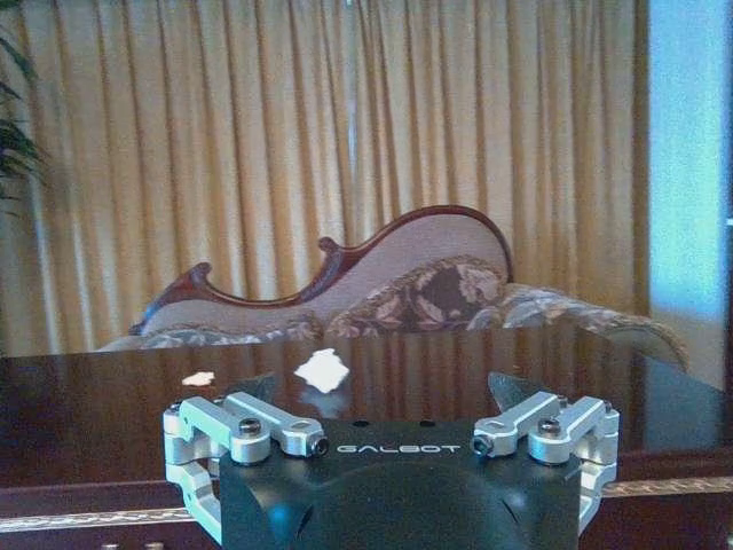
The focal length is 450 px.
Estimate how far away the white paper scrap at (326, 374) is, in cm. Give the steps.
Physical size ≈ 5.1 cm
Opposite edges: (310, 357), (338, 386)
Apparent size = √((338 − 310)² + (386 − 357)²) = 40 px
Distance = focal length × physical size ÷ apparent size = 450 × 5.1 ÷ 40 = 57.4 cm
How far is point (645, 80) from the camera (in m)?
2.441
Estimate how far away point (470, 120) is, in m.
2.465
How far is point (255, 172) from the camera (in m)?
2.436
